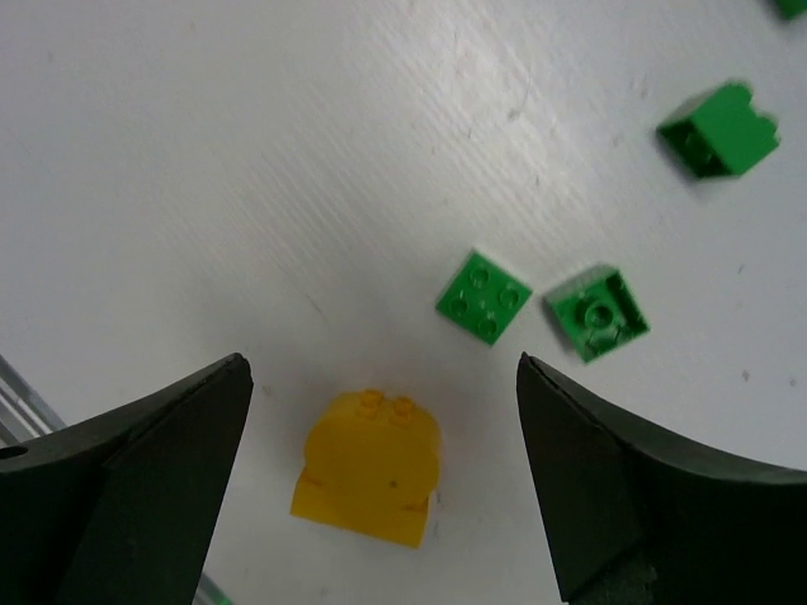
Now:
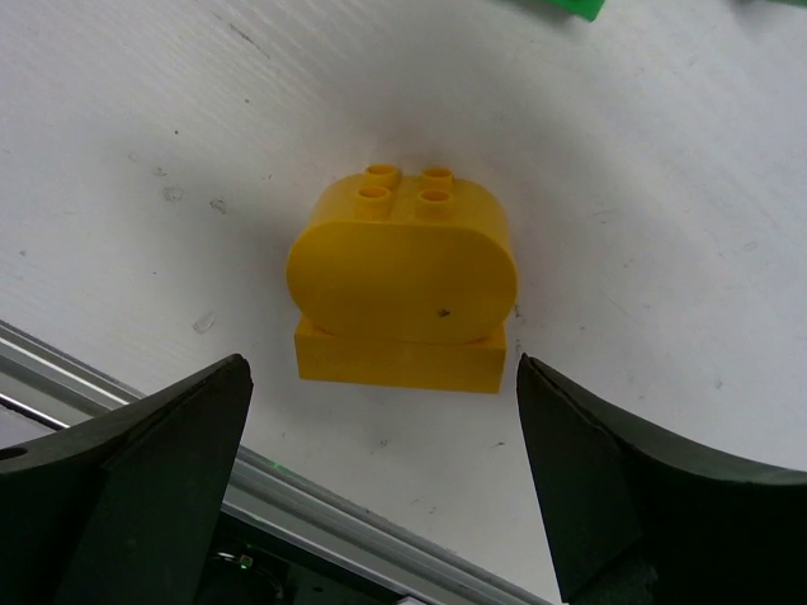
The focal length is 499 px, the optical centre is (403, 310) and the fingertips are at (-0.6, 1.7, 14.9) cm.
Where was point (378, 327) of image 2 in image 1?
[351, 486]
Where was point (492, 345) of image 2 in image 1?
[419, 513]
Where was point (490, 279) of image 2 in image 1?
[423, 468]
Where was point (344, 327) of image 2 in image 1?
[330, 482]
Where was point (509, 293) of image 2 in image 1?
[433, 479]
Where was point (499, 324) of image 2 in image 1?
[425, 497]
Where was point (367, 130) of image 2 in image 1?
[369, 368]
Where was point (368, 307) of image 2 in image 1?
[348, 471]
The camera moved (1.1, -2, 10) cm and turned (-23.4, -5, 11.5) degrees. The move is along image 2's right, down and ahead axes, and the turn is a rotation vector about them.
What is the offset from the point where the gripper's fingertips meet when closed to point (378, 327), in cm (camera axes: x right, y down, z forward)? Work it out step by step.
Same point in image 1: (351, 486)
Lens distortion: small
With the camera's turn undone = (351, 486) rotated by (23.4, 5, -11.5) degrees = (411, 278)
Shift in y = 278 - 327 = -49 px
Pixels from centre = 278 - 310 = -32 px
Depth = (focal length * move down - pixels from centre * move ahead) / shift = (499 * (-2) - (-32) * 10) / (-49) = (-998 - (-320)) / (-49) = -678 / (-49) = 13.8 cm
Right of the camera = (x - centre x) * depth / focal length = (378 - 403) * 13.8 / 499 = -0.7 cm
Down from the camera = (y - centre y) * depth / focal length = (327 - 310) * 13.8 / 499 = 0.5 cm
From the fingertips = (right, down, depth) - fingertips = (-0.7, 0.5, 13.8) - (-0.6, 1.7, 14.9) = (-0.1, -1.2, -1.1) cm
Between the fingers? maybe
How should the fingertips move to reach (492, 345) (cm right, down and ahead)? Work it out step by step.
Same point in image 1: (419, 513)
Lens distortion: small
With the camera's turn undone = (419, 513) rotated by (23.4, 5, -11.5) degrees = (478, 290)
Shift in y = 290 - 345 = -55 px
Pixels from centre = 290 - 310 = -20 px
Depth = (focal length * move down - pixels from centre * move ahead) / shift = (499 * (-2) - (-20) * 10) / (-55) = (-998 - (-200)) / (-55) = -798 / (-55) = 14.5 cm
Right of the camera = (x - centre x) * depth / focal length = (492 - 403) * 14.5 / 499 = 2.6 cm
Down from the camera = (y - centre y) * depth / focal length = (345 - 310) * 14.5 / 499 = 1.0 cm
From the fingertips = (right, down, depth) - fingertips = (2.6, 1.0, 14.5) - (-0.6, 1.7, 14.9) = (3.2, -0.7, -0.4) cm
Between the fingers? maybe
